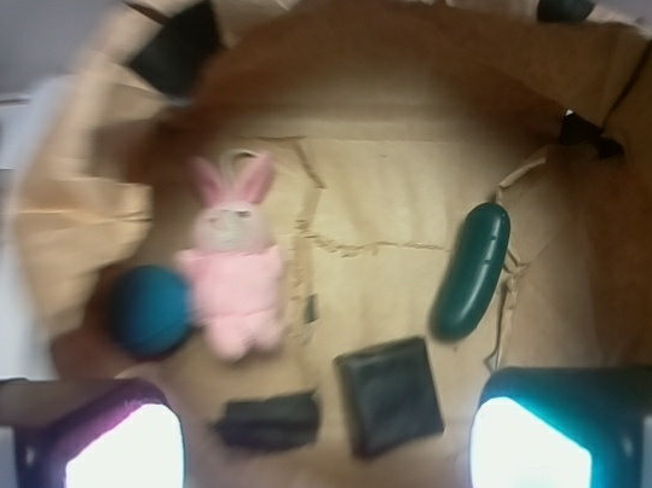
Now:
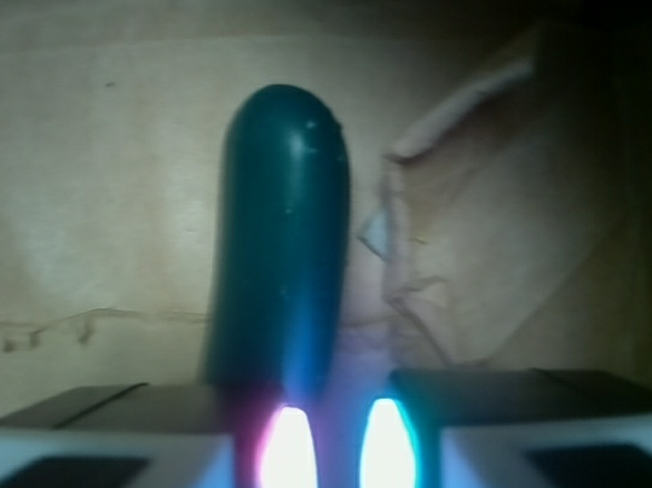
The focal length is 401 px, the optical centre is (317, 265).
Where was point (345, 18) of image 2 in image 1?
[473, 136]
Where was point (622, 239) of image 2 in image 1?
[580, 223]
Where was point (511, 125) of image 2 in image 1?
[536, 179]
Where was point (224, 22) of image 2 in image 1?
[428, 135]
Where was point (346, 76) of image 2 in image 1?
[474, 158]
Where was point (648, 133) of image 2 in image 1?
[589, 182]
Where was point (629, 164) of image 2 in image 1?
[582, 194]
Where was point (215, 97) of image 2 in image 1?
[426, 164]
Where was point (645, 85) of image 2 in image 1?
[587, 164]
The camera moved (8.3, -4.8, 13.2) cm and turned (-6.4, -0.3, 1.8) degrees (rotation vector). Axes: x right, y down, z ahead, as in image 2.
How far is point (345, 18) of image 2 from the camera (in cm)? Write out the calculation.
In image 1: (473, 136)
Lens distortion: too large to triangulate
Depth ≈ 8.7 cm
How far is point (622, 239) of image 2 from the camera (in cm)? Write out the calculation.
In image 1: (580, 223)
Lens distortion: too large to triangulate
Depth ≈ 8.5 cm
